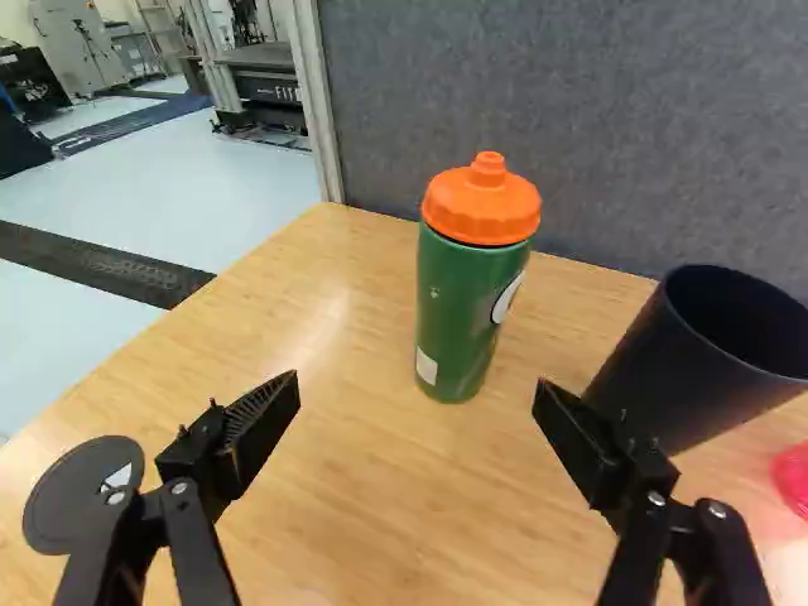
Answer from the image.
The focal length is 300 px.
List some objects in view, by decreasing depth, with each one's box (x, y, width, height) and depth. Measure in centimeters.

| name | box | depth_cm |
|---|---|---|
| black floor cable cover | [0, 221, 215, 88] | 147.4 |
| green bottle | [415, 152, 125, 249] | 16.0 |
| black cup | [582, 265, 226, 189] | 14.6 |

